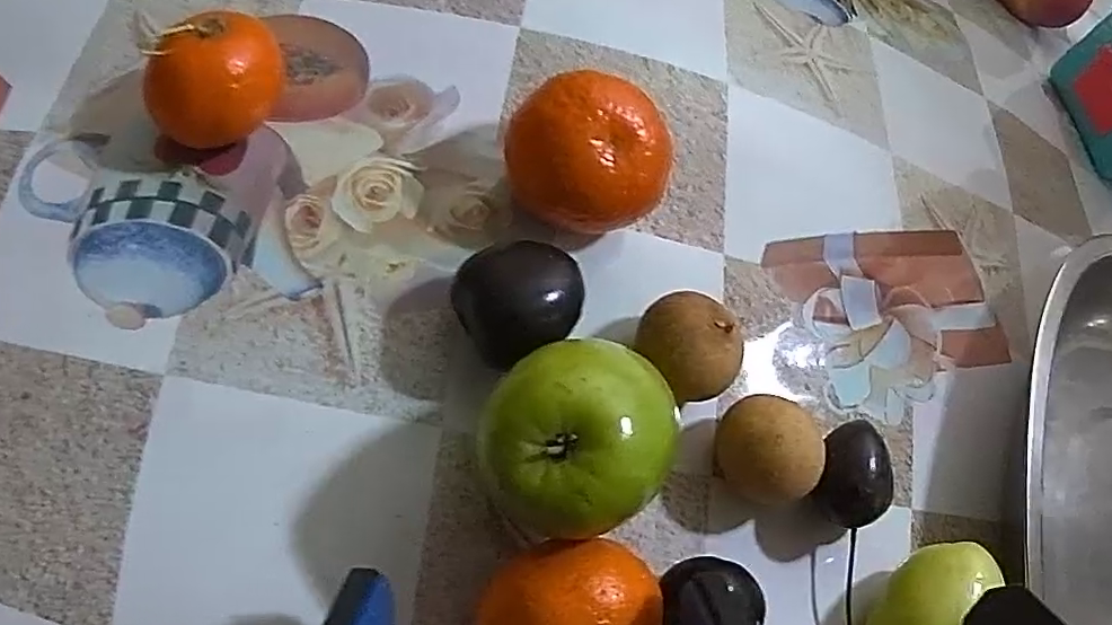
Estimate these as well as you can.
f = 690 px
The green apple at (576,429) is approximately 4 centimeters in width.
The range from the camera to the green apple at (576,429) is 11 centimeters.
